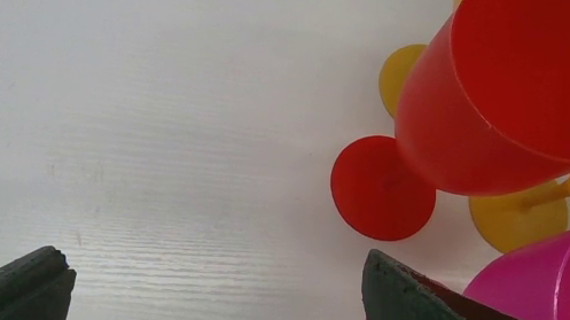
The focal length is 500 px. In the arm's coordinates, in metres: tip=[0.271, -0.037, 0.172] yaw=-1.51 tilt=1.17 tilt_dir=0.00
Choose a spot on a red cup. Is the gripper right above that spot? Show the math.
Red cup: at (531, 98)
Where the gripper would land: (192, 300)
Error right in the picture ≈ 0.144 m
Error up in the picture ≈ 0.079 m
Picture right, in the arm's axes = (cos(yaw), sin(yaw)) = (cos(-1.51), sin(-1.51)) = (0.061, -0.998)
Picture up, in the arm's axes = (-sin(yaw), cos(yaw)) = (0.998, 0.061)
Move = error right · picture right + error up · picture up = 0.144 · (0.061, -0.998) + 0.079 · (0.998, 0.061) = (0.088, -0.139) m
New position = tip + move = (0.271, -0.037) + (0.088, -0.139) = (0.359, -0.176) m
Distance to move = √(0.088² + (-0.139)²) = 0.165 m
Lined up (within 0.02 m)? 0.165 ≥ 0.02, so no
